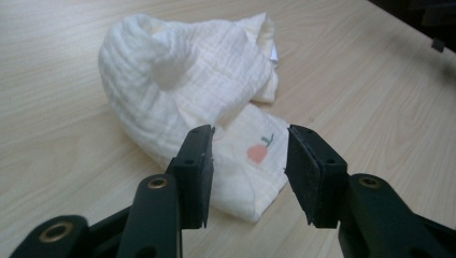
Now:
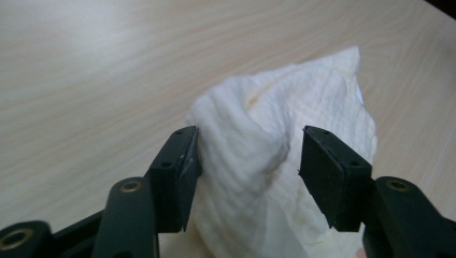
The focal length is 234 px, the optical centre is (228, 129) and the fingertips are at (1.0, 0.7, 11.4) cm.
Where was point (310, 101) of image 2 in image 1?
[212, 42]
